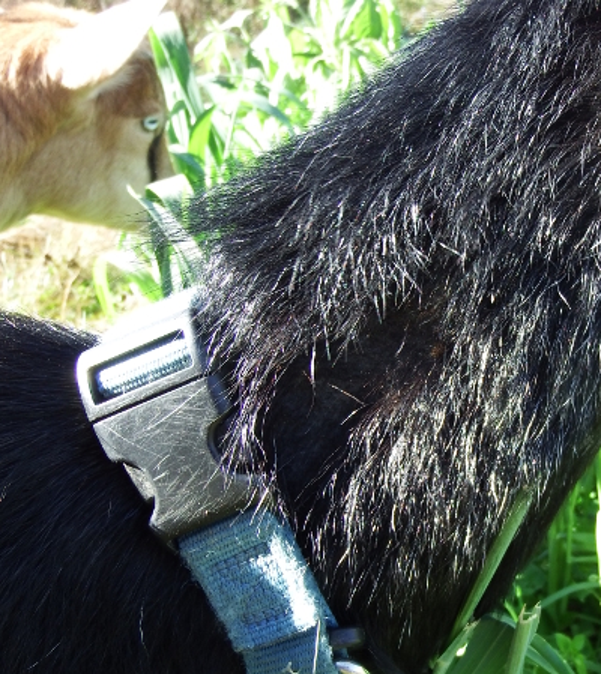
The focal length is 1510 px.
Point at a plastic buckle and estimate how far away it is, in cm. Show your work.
Pixel: (164, 416)
Endpoints: (131, 317), (203, 524)
Size in the image = √((203 - 131)² + (524 - 317)²) = 219 px
Real size ≈ 5.8 cm
Depth = focal length · real size / size in the image = 1510 · 5.8 / 219 = 40.0 cm
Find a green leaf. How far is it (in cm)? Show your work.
Pixel: (493, 559)
Endpoints: (453, 638), (528, 493)
Size in the image = √((528 - 453)² + (638 - 493)²) = 163 px
Real size ≈ 4.4 cm
Depth = focal length · real size / size in the image = 1510 · 4.4 / 163 = 40.8 cm
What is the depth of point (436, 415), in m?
0.398
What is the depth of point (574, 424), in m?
0.397
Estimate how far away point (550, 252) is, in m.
0.388
